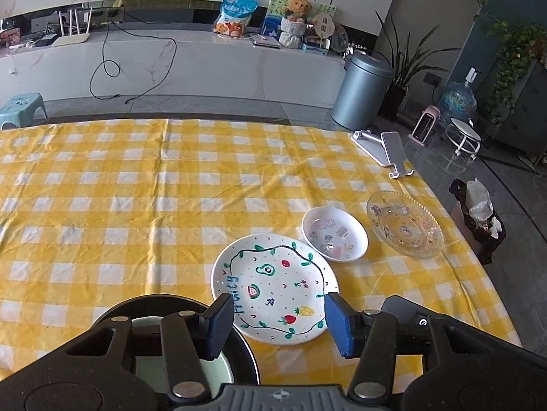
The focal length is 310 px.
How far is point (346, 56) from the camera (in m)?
1.479
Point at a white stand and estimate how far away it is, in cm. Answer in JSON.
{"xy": [393, 153], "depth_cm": 56.8}
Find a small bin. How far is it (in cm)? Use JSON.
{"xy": [479, 215], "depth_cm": 87.7}
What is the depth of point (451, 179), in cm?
152.5
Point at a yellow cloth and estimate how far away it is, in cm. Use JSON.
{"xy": [114, 207], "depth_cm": 36.1}
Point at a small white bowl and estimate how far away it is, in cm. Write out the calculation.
Location: (335, 234)
Endpoints: (309, 210), (361, 257)
Apparent span = √((361 - 309)² + (257 - 210)²) = 70 px
Actual span ≈ 9.5 cm
Depth = focal length · actual span / apparent span = 310 · 9.5 / 70 = 42.1 cm
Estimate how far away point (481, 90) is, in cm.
197.0
